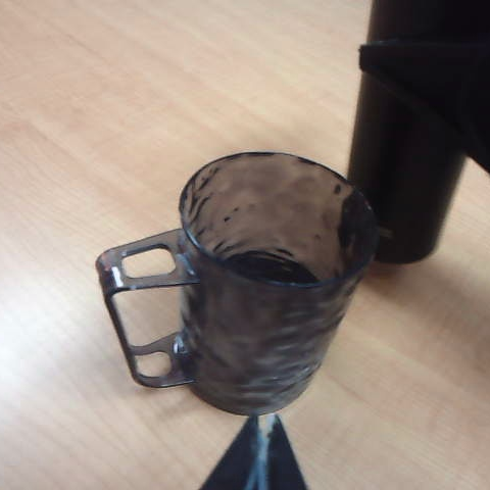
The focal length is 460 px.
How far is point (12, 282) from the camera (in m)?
0.238
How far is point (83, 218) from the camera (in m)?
0.278
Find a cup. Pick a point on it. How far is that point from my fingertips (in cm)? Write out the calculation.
Where the fingertips would meet: pixel (261, 431), depth: about 9.5 cm
Cup: pixel (272, 249), depth: about 23.5 cm
Forward = object depth - fingertip depth = 23.5 - 9.5 = 14.0 cm
Right of the fingertips: about -0.8 cm
Down from the fingertips: about -3.6 cm
Distance = sqrt(forward^2 + right^2 + down^2) = sqrt(14.0^2 + (-0.8)^2 + (-3.6)^2) = 14.5 cm
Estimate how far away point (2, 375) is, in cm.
20.5
